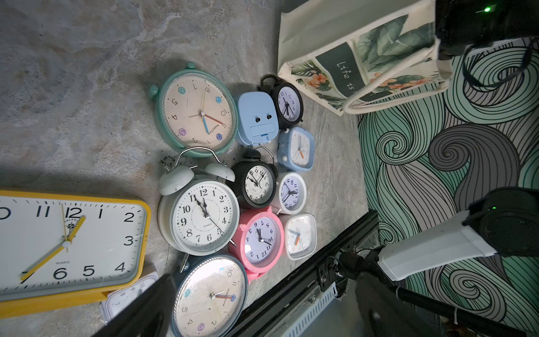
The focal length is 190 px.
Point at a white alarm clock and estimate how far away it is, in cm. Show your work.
Pixel: (199, 208)
Endpoints: (161, 199), (237, 202)
Span in the image = √((237 − 161)² + (202 − 199)²) = 76 px
Actual span ≈ 10.9 cm
Depth = focal length × actual span / span in the image = 190 × 10.9 / 76 = 27.2 cm
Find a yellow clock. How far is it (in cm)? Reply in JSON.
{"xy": [73, 240], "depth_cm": 20.5}
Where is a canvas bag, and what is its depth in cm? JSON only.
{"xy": [358, 49], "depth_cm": 33.4}
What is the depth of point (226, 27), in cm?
36.6
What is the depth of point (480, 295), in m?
0.58
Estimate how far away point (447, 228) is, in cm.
32.5
